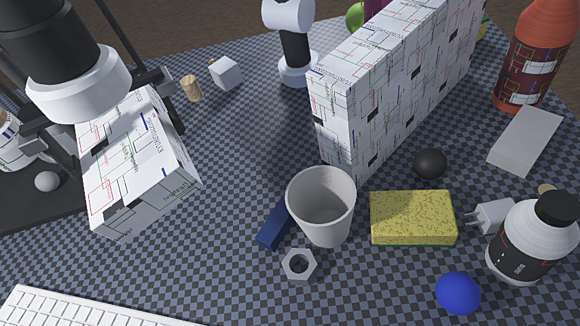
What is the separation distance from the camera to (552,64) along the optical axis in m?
0.435

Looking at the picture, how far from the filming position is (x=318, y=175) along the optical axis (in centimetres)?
42.0

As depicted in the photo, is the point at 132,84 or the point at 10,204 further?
the point at 10,204

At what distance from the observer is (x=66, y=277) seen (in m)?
0.483

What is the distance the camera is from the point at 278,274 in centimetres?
42.8

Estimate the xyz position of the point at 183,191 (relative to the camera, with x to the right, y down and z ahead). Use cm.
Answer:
(-9.8, 2.7, 31.7)

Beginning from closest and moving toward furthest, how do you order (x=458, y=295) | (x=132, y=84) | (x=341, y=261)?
(x=132, y=84)
(x=458, y=295)
(x=341, y=261)

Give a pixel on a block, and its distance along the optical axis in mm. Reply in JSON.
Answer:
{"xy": [225, 73], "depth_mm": 640}

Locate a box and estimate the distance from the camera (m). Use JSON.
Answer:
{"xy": [133, 166], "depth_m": 0.317}

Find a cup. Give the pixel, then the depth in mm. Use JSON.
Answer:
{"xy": [322, 204], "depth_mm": 458}

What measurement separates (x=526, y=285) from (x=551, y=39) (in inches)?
11.24

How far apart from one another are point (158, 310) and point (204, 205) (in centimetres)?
15.1

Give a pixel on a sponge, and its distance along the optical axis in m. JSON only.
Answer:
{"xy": [412, 219], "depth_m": 0.404}

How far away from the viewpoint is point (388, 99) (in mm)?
407

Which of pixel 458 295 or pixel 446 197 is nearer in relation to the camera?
pixel 458 295

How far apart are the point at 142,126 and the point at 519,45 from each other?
46.4 centimetres

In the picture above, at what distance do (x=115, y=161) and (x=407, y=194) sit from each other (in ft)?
1.083

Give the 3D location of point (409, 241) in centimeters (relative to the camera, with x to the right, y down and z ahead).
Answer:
(14.0, 9.2, 40.6)

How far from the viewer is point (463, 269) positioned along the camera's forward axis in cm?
39.2

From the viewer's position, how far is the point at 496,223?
38.7 cm

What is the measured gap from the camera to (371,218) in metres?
0.415
